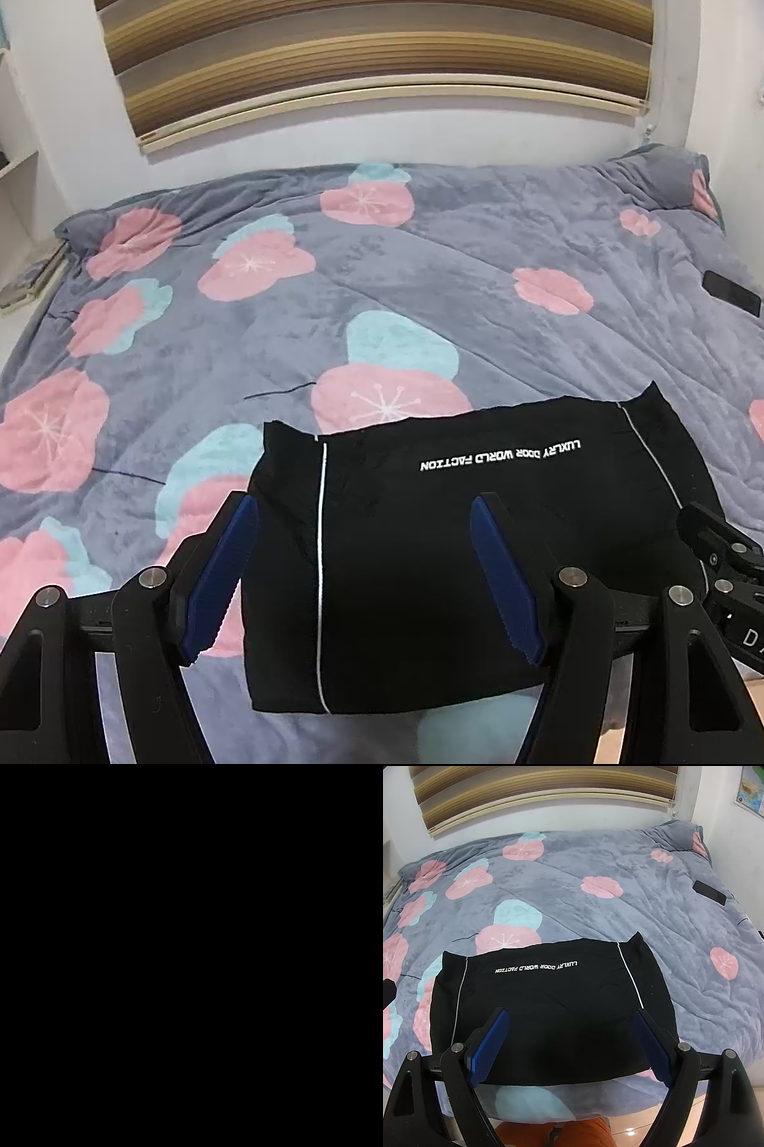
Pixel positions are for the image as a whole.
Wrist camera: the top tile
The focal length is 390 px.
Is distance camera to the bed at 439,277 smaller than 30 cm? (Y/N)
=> N
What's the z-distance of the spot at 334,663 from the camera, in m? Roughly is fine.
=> 0.27
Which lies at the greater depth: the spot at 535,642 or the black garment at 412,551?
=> black garment at 412,551
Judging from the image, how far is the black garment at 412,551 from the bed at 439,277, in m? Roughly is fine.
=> 0.48
